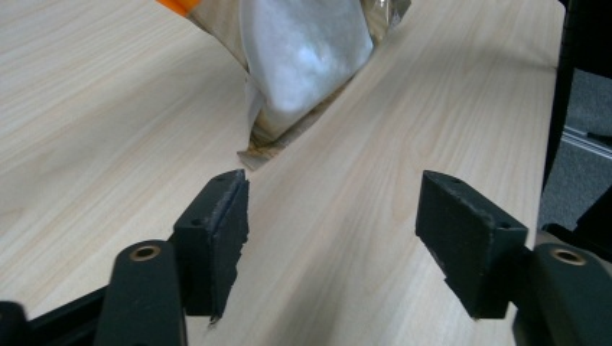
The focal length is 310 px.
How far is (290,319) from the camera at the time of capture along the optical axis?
0.137 metres

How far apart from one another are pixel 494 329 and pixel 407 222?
0.060 metres

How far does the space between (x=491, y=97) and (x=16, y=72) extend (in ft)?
1.119

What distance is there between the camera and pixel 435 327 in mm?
139

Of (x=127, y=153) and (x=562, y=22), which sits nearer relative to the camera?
(x=127, y=153)

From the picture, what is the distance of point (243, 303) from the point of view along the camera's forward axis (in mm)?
140

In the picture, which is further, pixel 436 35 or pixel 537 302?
pixel 436 35

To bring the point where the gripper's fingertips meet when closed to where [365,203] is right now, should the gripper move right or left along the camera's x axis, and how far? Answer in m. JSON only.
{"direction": "right", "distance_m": 0.023}

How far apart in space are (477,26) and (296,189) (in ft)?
0.825

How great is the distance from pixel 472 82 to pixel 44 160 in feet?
0.961

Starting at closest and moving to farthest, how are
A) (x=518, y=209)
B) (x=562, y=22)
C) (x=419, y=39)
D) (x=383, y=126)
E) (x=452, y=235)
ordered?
(x=452, y=235) → (x=518, y=209) → (x=383, y=126) → (x=419, y=39) → (x=562, y=22)

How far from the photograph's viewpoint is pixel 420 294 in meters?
0.147

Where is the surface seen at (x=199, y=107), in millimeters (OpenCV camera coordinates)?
(-71, -44, 208)

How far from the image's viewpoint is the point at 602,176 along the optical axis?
1.011 metres

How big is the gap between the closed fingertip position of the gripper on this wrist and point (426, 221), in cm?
3.3

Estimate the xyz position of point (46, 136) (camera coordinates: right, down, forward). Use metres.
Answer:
(-0.156, -0.022, 0.186)

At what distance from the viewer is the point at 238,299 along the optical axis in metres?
0.140

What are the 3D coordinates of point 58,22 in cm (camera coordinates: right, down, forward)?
(-20.2, -12.3, 25.3)

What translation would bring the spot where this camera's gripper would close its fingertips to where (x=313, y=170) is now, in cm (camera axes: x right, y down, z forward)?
(-0.5, -0.9, 7.1)

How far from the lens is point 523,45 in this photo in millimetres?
280

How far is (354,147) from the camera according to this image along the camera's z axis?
197 millimetres

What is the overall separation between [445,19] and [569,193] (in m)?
0.980

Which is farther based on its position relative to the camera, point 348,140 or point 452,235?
point 348,140

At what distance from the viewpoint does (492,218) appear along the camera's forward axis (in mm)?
72

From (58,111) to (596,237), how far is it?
522 millimetres

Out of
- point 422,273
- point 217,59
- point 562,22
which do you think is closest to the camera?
point 422,273

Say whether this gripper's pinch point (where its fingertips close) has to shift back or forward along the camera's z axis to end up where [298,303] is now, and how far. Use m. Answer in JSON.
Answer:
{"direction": "forward", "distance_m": 0.028}
